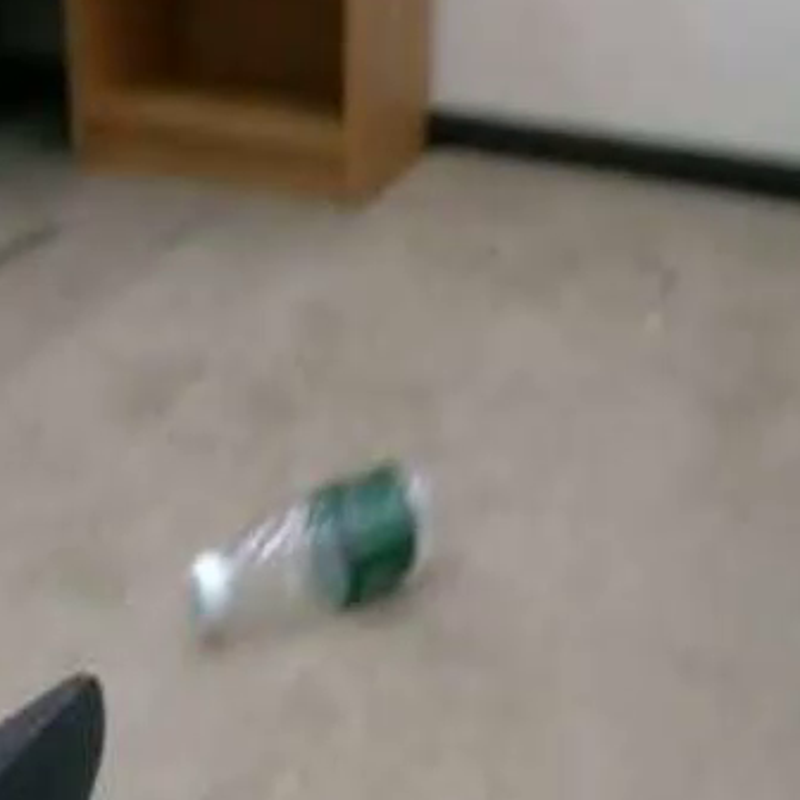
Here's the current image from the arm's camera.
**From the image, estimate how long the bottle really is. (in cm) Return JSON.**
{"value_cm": 15.8}

